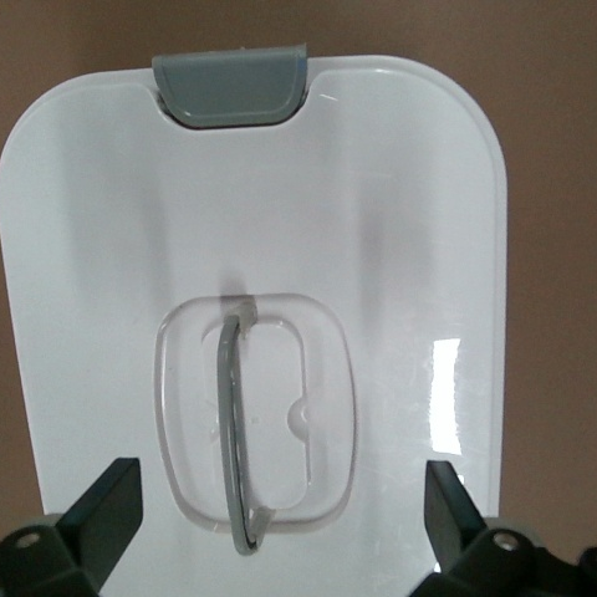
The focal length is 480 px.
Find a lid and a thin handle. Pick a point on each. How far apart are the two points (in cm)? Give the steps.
Lid: at (258, 311), depth ≈ 22.6 cm
Thin handle: at (248, 529), depth ≈ 23.1 cm
Offset in the image plane ≈ 10.5 cm
Depth offset = 23.1 - 22.6 = 0.5 cm
Total distance = sqrt(offset in the image plane^2 + depth offset^2) = sqrt(10.5^2 + 0.5^2) = 10.5 cm
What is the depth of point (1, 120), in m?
0.370
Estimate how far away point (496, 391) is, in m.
0.227
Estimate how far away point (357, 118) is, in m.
0.204
